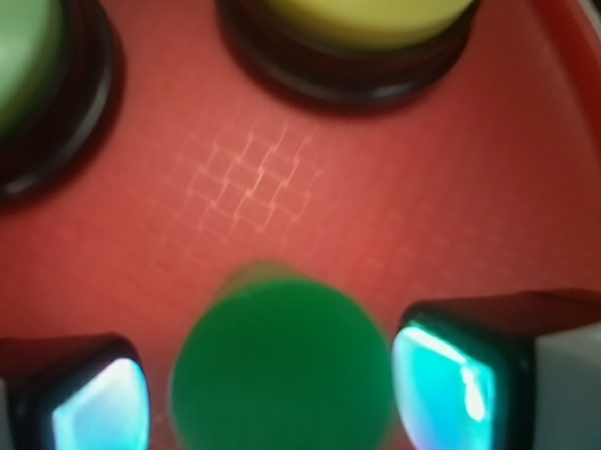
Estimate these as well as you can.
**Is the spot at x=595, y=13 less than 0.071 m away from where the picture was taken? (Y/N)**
N.

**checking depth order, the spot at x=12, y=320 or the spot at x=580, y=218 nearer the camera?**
The spot at x=12, y=320.

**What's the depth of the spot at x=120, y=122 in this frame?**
0.104 m.

